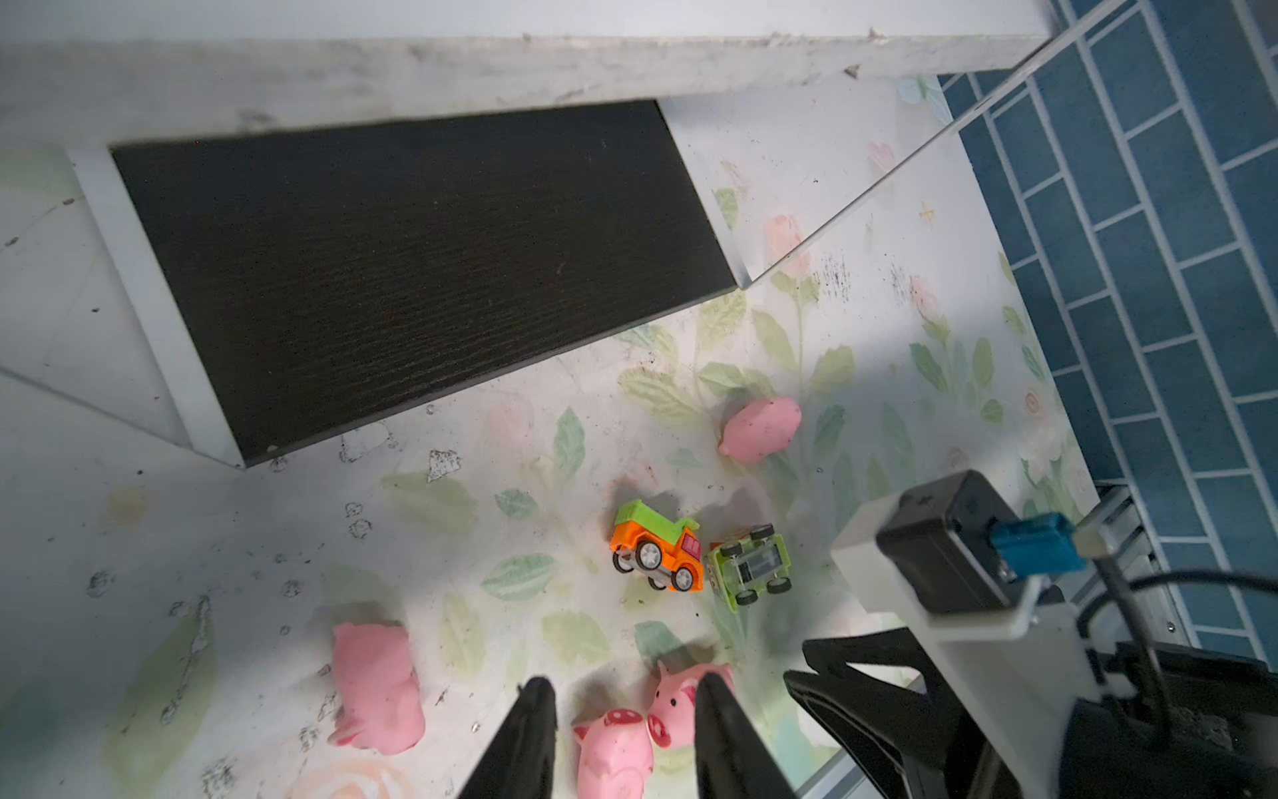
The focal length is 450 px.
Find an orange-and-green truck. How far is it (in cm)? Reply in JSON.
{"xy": [654, 544], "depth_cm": 21.2}
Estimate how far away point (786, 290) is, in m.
0.32
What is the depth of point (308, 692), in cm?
17.5
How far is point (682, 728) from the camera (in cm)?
20.6
